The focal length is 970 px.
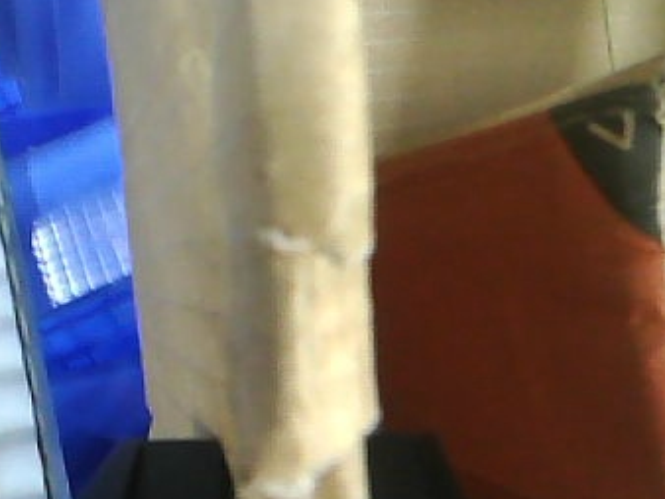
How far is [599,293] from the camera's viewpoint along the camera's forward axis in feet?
0.514

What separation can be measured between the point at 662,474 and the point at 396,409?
0.304 feet

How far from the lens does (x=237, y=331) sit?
0.089m

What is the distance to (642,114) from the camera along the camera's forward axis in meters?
0.137

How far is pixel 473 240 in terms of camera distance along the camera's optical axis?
0.643ft

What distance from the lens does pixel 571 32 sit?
0.316m

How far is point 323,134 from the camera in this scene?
83mm

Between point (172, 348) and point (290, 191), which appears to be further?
point (172, 348)

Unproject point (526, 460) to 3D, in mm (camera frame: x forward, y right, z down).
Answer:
(196, 38, 41)

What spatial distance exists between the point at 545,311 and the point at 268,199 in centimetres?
10.1

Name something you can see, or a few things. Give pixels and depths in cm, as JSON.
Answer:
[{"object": "red printed carton", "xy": [520, 384], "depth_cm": 19.2}]

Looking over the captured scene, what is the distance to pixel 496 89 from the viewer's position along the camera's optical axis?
1.004 ft

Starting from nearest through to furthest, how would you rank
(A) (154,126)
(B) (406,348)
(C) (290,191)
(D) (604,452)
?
(C) (290,191)
(A) (154,126)
(D) (604,452)
(B) (406,348)

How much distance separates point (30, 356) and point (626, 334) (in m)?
0.389

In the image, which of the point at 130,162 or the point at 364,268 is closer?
the point at 364,268

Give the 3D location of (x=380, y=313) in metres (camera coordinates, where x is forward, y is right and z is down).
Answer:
(0.247, 0.012, 0.016)

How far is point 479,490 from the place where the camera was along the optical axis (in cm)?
21.9

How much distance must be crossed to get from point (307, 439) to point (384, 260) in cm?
15.9
